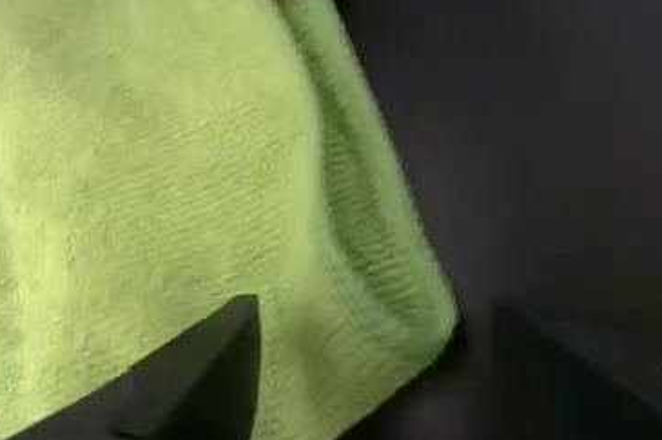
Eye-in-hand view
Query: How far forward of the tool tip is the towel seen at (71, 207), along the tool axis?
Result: 26 mm
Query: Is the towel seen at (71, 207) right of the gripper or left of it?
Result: left
